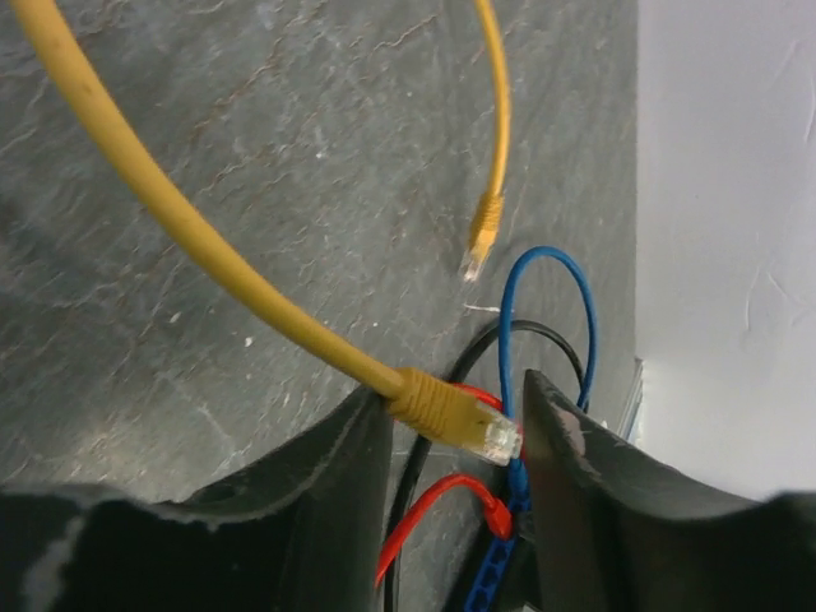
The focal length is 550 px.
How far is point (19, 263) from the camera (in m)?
0.109
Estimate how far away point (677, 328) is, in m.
0.761
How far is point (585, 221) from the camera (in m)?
0.463
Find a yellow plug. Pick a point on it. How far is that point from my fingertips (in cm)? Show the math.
Where the fingertips would meet: pixel (455, 376), depth: about 14.9 cm
Yellow plug: pixel (432, 407), depth: about 12.9 cm
Ahead = object depth - fingertip depth = 12.9 - 14.9 = -2.0 cm
Right of the fingertips: about -0.5 cm
Down from the fingertips: about 0.5 cm
Distance = sqrt(ahead^2 + right^2 + down^2) = sqrt((-2.0)^2 + (-0.5)^2 + 0.5^2) = 2.1 cm
